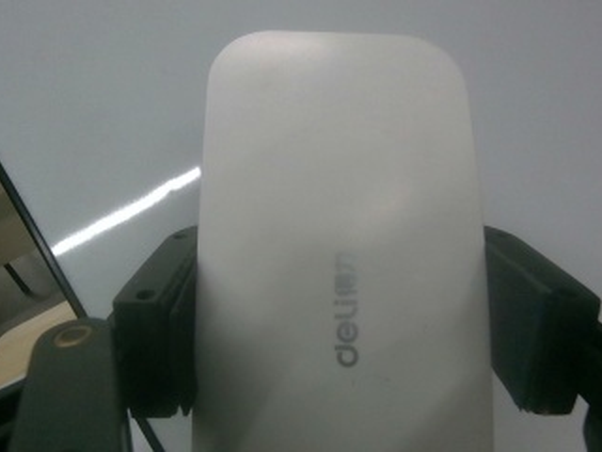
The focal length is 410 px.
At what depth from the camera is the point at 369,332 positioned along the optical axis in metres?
0.08

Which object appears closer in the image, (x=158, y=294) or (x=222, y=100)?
(x=158, y=294)

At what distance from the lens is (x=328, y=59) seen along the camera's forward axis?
9.5 centimetres

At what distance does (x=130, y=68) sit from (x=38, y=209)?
0.208ft

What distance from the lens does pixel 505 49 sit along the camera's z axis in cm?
19.2

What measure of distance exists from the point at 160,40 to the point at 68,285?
10.0 cm

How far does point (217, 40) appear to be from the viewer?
16.3 centimetres

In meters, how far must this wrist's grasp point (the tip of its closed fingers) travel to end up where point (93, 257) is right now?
0.09

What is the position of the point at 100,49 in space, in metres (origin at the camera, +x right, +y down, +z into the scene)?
(-0.077, -0.068, 0.155)

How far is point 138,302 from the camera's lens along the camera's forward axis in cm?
6.8

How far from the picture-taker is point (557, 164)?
187 millimetres

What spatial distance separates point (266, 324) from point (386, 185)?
0.04m

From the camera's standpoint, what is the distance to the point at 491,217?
0.574ft

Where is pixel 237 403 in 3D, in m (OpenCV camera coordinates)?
(-0.013, 0.035, 0.081)

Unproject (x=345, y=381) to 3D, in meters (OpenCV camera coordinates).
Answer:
(0.009, 0.031, 0.080)

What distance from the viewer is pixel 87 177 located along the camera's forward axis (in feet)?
0.49

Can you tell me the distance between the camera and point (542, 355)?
0.07m

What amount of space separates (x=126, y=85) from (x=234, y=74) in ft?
0.27

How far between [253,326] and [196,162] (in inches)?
3.59

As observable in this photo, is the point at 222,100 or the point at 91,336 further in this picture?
the point at 222,100

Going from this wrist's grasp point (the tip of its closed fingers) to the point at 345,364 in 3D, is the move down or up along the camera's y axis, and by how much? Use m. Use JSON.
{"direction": "down", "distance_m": 0.021}

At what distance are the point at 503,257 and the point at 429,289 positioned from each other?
1.6 centimetres

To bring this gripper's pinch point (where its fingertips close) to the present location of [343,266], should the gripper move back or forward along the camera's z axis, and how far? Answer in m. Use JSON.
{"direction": "back", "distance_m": 0.028}

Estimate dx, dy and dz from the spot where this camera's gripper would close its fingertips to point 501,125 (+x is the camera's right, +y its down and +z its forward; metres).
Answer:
(0.081, -0.052, 0.072)

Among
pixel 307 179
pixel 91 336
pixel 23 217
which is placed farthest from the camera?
pixel 23 217

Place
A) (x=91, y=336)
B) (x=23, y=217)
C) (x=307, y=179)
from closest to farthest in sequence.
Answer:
(x=91, y=336), (x=307, y=179), (x=23, y=217)
